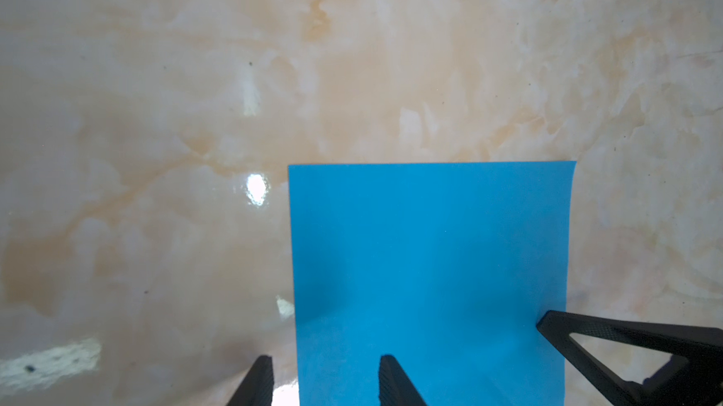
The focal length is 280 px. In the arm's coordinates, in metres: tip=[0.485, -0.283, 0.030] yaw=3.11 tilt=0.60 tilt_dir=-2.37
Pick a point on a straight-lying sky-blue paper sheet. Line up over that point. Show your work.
Straight-lying sky-blue paper sheet: pixel (432, 249)
Where the gripper would land: (310, 349)
Gap right in the image ~ 0.062 m
Gap up in the image ~ 0.033 m
Image right, in the arm's axes = (cos(yaw), sin(yaw)) = (cos(3.11), sin(3.11)) = (-1.000, 0.032)
Image up, in the arm's axes = (-sin(yaw), cos(yaw)) = (-0.032, -1.000)
Move = gap right * image right + gap up * image up = 0.062 * (-1.000, 0.032) + 0.033 * (-0.032, -1.000) = (-0.063, -0.031) m
Target = tip + move = (0.485, -0.283) + (-0.063, -0.031) = (0.422, -0.314) m
Distance to move = sqrt((-0.063)**2 + (-0.031)**2) = 0.070 m
Lined up before the move (within 0.02 m)? 0.070 >= 0.02, so no
